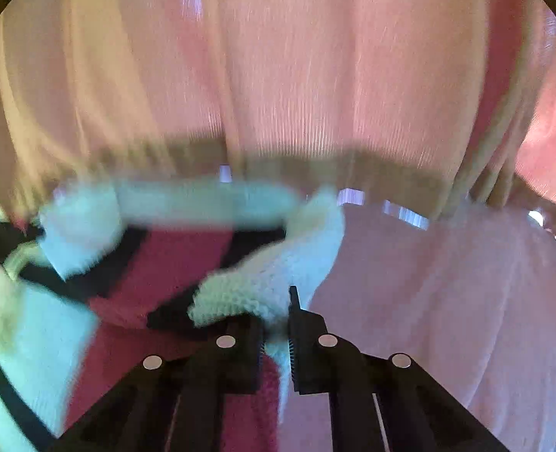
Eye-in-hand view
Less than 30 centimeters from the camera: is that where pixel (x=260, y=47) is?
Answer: yep
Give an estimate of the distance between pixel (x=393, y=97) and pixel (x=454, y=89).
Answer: ~64 millimeters
